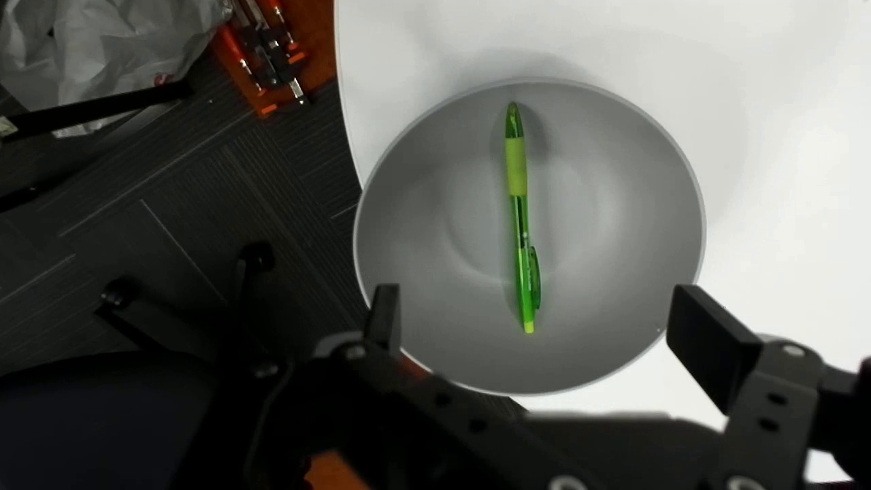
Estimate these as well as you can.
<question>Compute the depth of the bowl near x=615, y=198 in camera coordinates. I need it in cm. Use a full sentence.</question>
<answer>Looking through the camera, the bowl near x=615, y=198 is about 28.7 cm away.</answer>
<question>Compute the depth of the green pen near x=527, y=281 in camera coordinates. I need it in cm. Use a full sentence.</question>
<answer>Looking through the camera, the green pen near x=527, y=281 is about 30.0 cm away.</answer>
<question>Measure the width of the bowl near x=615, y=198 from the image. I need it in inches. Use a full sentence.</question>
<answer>The bowl near x=615, y=198 measures 6.6 in across.</answer>
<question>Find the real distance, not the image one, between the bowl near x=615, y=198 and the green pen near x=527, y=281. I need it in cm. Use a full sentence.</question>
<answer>The distance from the bowl near x=615, y=198 to the green pen near x=527, y=281 is 7.0 cm.</answer>
